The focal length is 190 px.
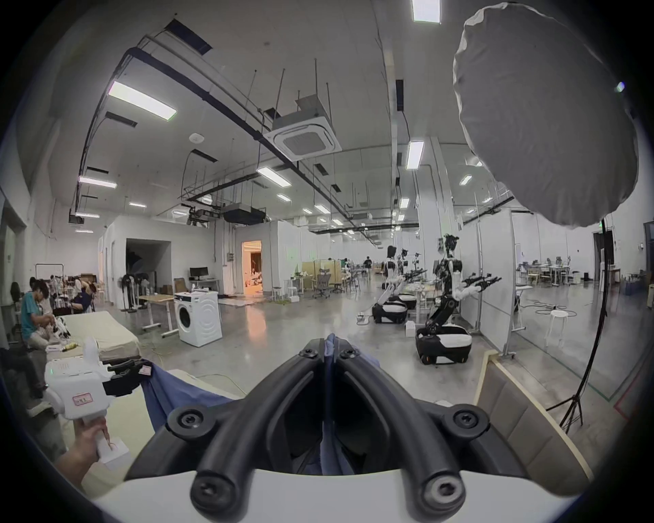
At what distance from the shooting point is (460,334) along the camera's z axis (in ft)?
6.13

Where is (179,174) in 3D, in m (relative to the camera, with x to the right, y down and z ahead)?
(-5.598, -3.329, 5.488)

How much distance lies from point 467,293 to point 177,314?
416.9 centimetres

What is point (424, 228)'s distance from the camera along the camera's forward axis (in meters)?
5.29

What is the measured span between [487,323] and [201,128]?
7.70m

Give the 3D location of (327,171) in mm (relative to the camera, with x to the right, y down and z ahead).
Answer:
(14, -3661, 7271)

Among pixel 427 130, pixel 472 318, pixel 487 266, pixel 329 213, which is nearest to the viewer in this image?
pixel 487 266

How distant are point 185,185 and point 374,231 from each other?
7894mm

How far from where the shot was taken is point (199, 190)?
606.9 cm

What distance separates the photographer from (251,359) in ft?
7.55

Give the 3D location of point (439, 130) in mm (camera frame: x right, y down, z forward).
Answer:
(3451, -4021, 4354)

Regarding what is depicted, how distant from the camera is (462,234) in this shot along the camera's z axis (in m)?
3.10

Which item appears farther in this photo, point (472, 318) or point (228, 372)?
point (472, 318)

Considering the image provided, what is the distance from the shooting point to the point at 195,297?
252.4 cm

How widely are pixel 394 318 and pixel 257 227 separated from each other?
6077 millimetres

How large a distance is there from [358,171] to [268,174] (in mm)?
4008

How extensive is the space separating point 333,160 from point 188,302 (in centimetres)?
643.6

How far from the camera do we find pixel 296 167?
444.2 centimetres

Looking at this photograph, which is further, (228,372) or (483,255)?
(483,255)

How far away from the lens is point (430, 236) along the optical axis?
518.8cm

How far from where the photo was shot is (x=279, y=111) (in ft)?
13.23

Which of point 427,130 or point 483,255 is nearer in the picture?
point 483,255

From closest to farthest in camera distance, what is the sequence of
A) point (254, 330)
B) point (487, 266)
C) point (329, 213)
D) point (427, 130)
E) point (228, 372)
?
point (228, 372) → point (487, 266) → point (254, 330) → point (427, 130) → point (329, 213)
